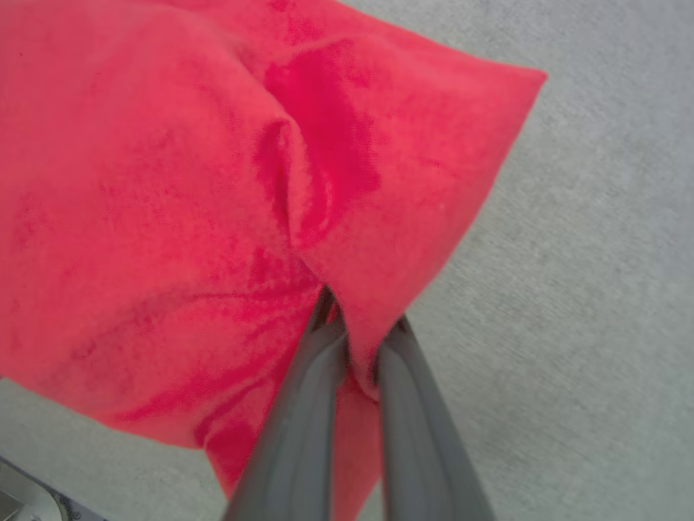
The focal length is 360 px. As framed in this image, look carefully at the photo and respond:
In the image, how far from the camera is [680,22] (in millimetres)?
212

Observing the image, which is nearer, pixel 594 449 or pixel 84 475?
pixel 84 475

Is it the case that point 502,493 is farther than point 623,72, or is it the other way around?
point 623,72

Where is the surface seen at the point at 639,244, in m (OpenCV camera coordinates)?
(0.155, -0.008, 0.180)

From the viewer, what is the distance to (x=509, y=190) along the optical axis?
0.549ft

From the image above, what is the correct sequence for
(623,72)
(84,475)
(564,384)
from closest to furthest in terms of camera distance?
(84,475)
(564,384)
(623,72)

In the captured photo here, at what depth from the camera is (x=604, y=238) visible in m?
0.176

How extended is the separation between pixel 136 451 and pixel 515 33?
26.9cm

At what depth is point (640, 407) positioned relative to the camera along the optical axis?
175 millimetres

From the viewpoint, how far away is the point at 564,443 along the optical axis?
16.7 cm

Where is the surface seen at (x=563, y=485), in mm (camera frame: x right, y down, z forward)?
(106, 110, 167)

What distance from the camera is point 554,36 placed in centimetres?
18.4

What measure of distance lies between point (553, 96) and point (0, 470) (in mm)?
308

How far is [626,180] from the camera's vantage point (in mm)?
182

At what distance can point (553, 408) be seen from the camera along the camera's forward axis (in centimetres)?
16.6

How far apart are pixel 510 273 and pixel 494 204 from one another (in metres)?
0.034

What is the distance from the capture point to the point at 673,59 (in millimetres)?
204

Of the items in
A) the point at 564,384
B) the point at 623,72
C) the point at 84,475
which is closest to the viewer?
the point at 84,475

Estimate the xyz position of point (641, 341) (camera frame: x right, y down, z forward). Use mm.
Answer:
(153, 42, 176)

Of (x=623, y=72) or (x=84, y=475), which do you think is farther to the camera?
(x=623, y=72)

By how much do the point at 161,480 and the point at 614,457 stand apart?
21.6 cm

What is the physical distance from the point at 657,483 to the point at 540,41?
24.3 cm

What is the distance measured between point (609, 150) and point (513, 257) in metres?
0.085
